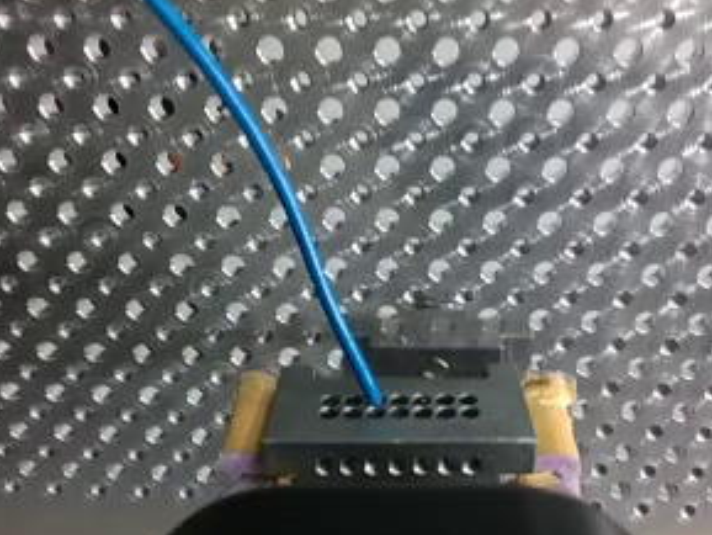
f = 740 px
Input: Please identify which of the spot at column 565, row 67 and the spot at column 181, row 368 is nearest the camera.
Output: the spot at column 565, row 67
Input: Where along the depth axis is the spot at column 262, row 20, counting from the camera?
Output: 253 mm
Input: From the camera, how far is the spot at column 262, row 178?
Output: 273 mm
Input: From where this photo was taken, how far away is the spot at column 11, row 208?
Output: 289 mm
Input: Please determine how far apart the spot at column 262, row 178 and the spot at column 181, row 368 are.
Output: 90 mm
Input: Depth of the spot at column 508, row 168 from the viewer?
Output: 263 mm
